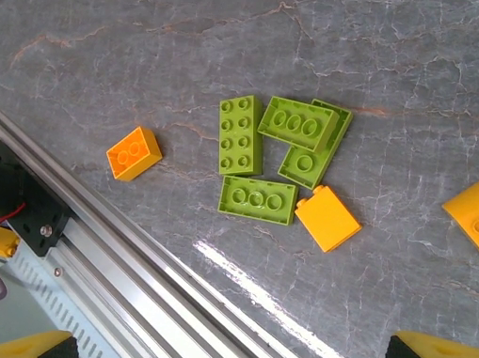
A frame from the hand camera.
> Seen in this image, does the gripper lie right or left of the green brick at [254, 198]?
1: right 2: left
2: left
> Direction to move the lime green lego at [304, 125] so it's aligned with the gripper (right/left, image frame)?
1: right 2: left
2: left
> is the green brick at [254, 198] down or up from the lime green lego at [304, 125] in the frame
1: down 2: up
1: down
